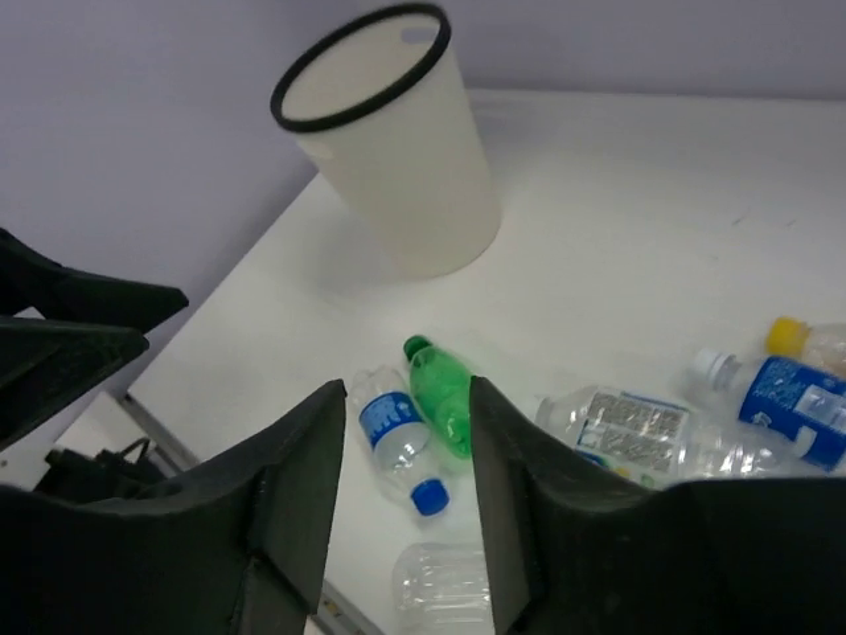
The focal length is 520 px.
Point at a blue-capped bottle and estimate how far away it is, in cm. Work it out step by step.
Pixel: (394, 429)
Opposite edges: (372, 453), (428, 429)
Size in pixels = sqrt((428 - 372)^2 + (453 - 429)^2) = 61 px
True size: about 5.5 cm
Distance = focal length * true size / size in pixels = 520 * 5.5 / 61 = 46.9 cm
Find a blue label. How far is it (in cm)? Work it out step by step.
Pixel: (795, 400)
Opposite edges: (789, 438), (820, 371)
Size in pixels = sqrt((820 - 789)^2 + (438 - 371)^2) = 74 px
True size: about 5.2 cm
Distance = focal length * true size / size in pixels = 520 * 5.2 / 74 = 36.5 cm
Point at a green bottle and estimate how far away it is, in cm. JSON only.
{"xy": [439, 384], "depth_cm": 48.0}
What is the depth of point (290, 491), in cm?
8.4
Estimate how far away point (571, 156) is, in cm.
66.9
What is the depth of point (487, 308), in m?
0.582
